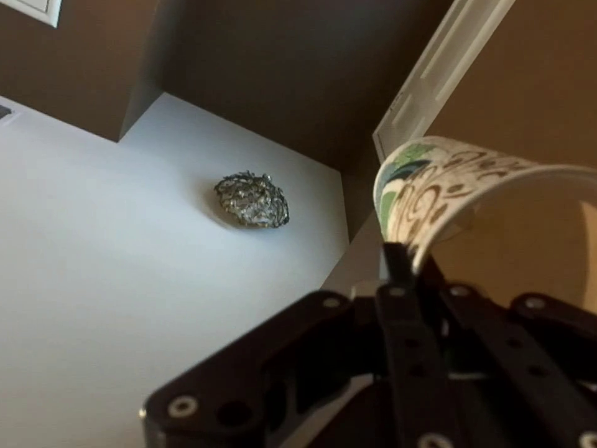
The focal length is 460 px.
Distance of the patterned paper coffee cup at (439, 186) from the lens? 0.17 m.
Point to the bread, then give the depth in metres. I can't find the bread in this picture.
Which one is more distant from the lens: point (234, 71) or point (441, 333)? Point (234, 71).
